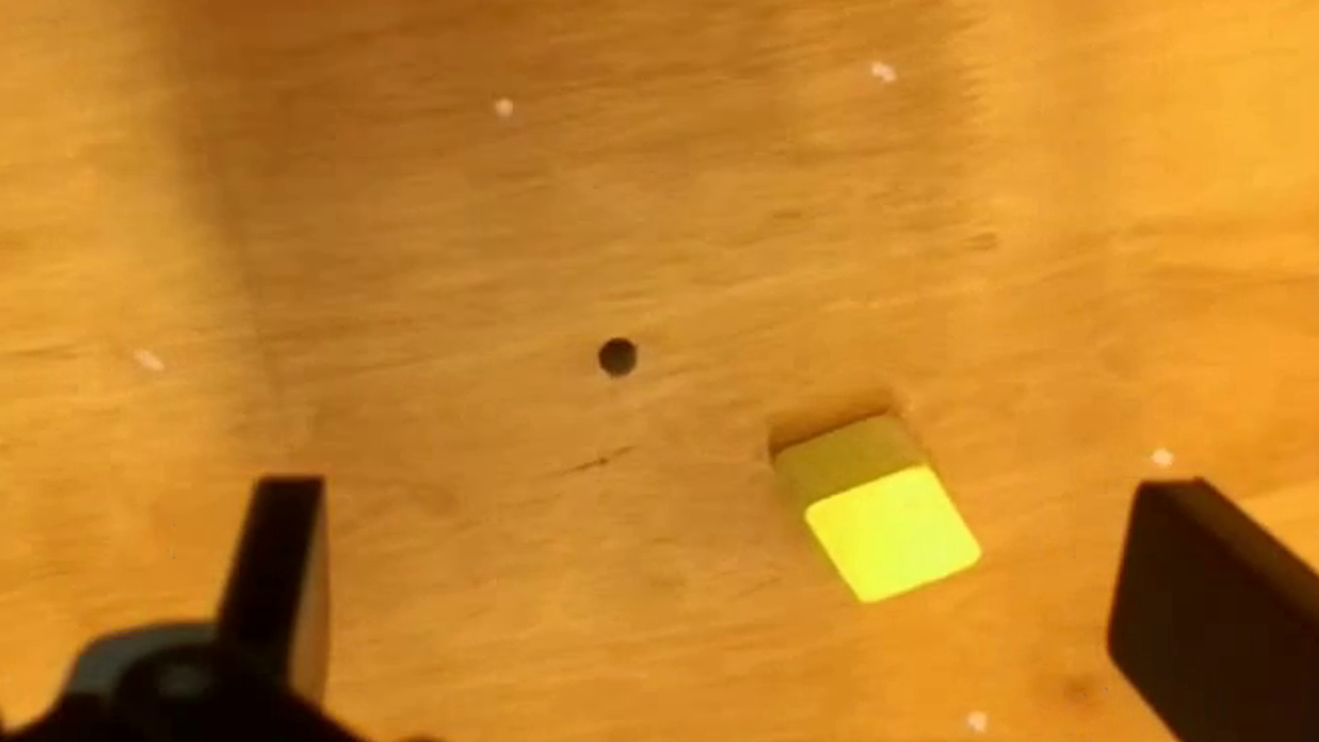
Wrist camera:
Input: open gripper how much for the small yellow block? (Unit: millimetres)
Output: 30
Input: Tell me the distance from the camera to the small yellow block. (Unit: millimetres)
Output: 330
